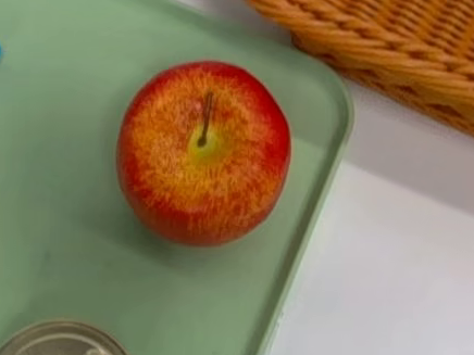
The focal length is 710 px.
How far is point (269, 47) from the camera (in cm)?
38.5
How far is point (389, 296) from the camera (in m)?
0.336
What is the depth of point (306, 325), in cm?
32.9
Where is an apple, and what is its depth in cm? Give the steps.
Pixel: (204, 127)
Opposite edges: (203, 61), (203, 245)
Span in the image = 245 - 61 = 184 px
Actual span ≈ 7.9 cm
Distance = focal length * actual span / span in the image = 710 * 7.9 / 184 = 30.5 cm
